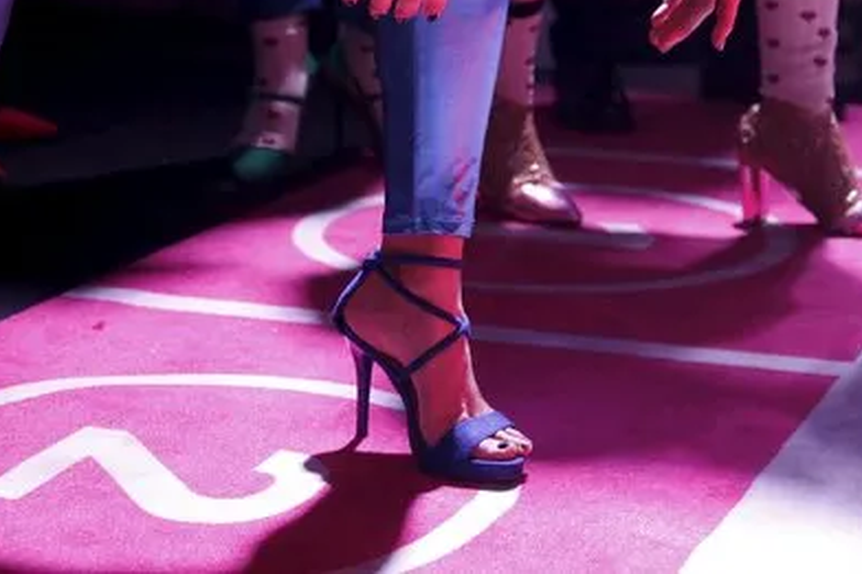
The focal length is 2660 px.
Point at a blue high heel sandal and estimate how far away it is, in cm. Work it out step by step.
Pixel: (401, 374)
Opposite edges: (361, 267), (478, 484)
Size in the image = √((478 - 361)² + (484 - 267)²) = 247 px
Real size ≈ 21.4 cm
Depth = focal length × real size / size in the image = 2660 × 21.4 / 247 = 230.5 cm
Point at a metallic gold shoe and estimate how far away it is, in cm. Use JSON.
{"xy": [812, 172], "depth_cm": 320.0}
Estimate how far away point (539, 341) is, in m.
2.734
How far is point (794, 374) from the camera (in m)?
2.612
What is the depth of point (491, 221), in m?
3.335
